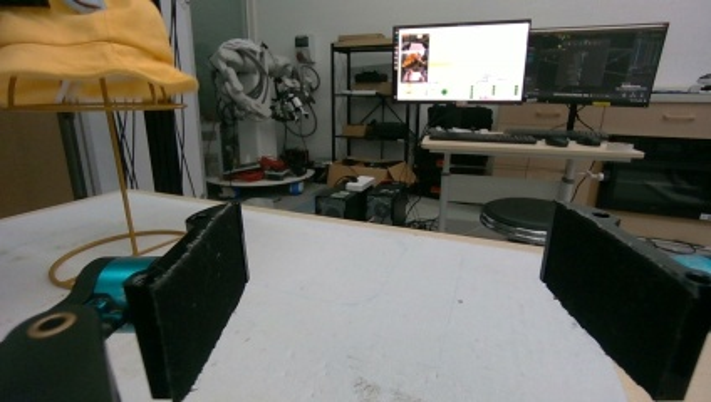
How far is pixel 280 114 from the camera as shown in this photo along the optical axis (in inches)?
119.84

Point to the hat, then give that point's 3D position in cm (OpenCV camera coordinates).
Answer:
(86, 51), at (-24.3, -13.5, 32.6)

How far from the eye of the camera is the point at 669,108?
1.989 metres

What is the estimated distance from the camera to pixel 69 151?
1737mm

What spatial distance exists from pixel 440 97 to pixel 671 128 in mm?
1372

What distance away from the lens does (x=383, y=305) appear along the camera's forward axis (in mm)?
343

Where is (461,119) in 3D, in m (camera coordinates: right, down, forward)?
(0.804, -0.606, 2.741)

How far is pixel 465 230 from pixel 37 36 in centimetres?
206.8

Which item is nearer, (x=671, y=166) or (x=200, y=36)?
(x=671, y=166)

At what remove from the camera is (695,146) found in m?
2.052

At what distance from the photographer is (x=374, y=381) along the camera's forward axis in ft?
0.826

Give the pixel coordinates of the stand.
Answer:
(118,168)

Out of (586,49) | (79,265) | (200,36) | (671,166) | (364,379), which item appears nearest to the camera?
(364,379)

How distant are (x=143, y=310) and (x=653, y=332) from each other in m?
0.090

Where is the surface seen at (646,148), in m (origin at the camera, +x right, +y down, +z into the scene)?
(1.713, -0.306, 2.126)

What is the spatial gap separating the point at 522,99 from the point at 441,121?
136.0 cm

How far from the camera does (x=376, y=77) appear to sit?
3.219 metres

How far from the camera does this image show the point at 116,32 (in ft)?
1.113
